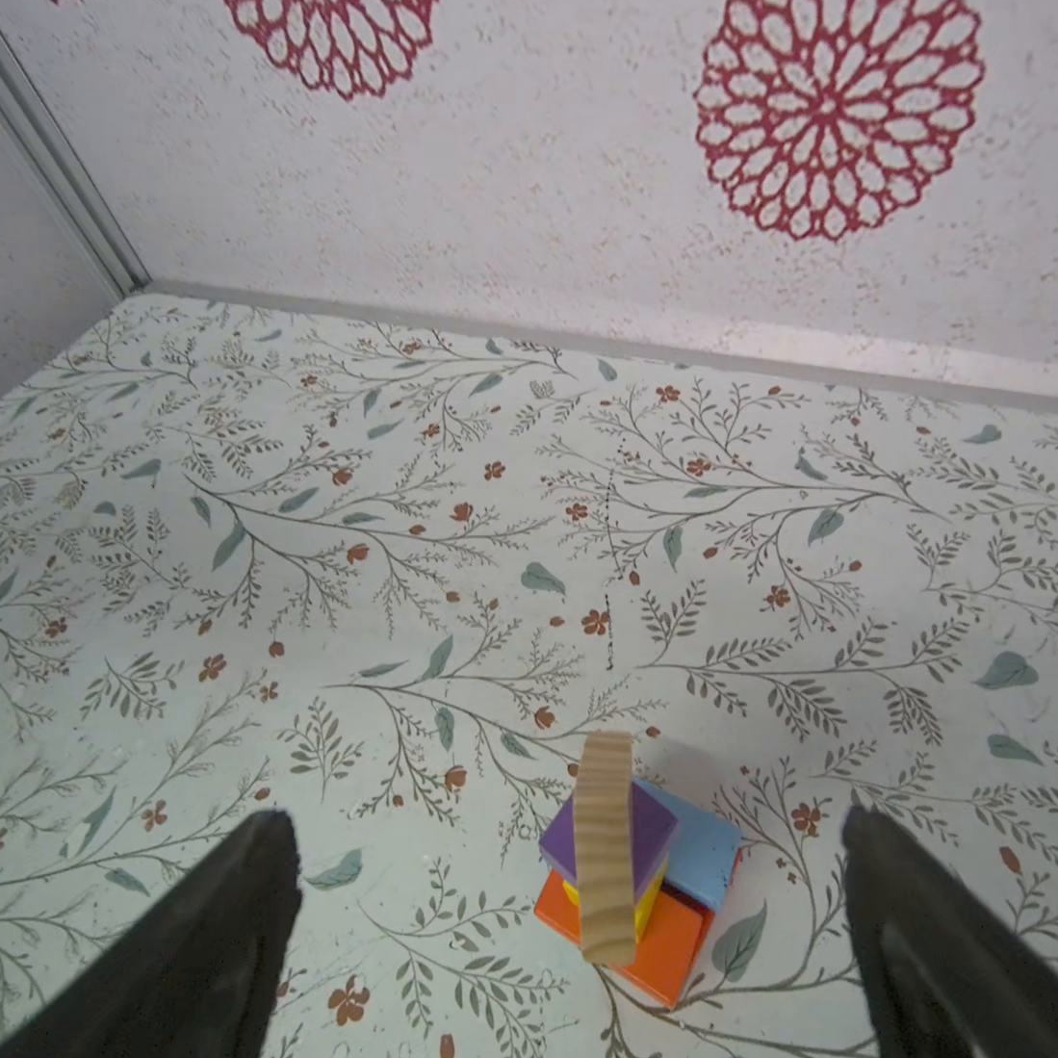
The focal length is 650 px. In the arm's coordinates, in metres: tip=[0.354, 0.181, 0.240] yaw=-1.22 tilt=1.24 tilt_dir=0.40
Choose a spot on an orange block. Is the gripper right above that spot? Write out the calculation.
Orange block: pixel (658, 971)
Where the gripper would land: (620, 972)
Error right in the picture ~ 0.007 m
Error up in the picture ~ 0.012 m
Picture right, in the arm's axes = (cos(yaw), sin(yaw)) = (cos(-1.22), sin(-1.22)) = (0.344, -0.939)
Picture up, in the arm's axes = (-sin(yaw), cos(yaw)) = (0.939, 0.344)
Move = error right * picture right + error up * picture up = 0.007 * (0.344, -0.939) + 0.012 * (0.939, 0.344) = (0.014, -0.002) m
Target = tip + move = (0.354, 0.181) + (0.014, -0.002) = (0.368, 0.179) m
Distance to move = sqrt(0.014**2 + (-0.002)**2) = 0.014 m
Lined up (within 0.02 m)? 0.014 < 0.02, so yes
